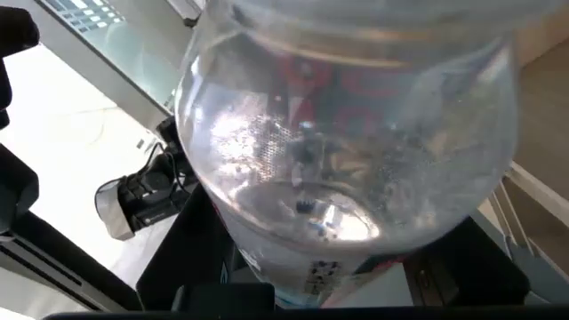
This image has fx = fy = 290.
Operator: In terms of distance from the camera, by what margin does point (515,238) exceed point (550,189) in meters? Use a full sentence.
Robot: Depth-wise, point (515,238) exceeds point (550,189) by 0.491 m.
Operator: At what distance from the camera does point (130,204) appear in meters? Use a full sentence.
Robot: The depth of point (130,204) is 0.716 m.
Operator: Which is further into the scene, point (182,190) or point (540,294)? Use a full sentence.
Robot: Comparing point (182,190) with point (540,294), the object at greater depth is point (540,294).
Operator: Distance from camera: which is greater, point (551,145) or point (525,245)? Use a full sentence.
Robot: Between point (551,145) and point (525,245), the greater distance from the camera belongs to point (525,245).
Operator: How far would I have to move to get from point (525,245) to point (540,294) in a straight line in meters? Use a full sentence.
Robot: Point (540,294) lies at a distance from point (525,245) of about 0.252 m.
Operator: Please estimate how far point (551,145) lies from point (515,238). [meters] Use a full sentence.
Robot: In the real scene, point (551,145) and point (515,238) are separated by 0.610 m, point to point.
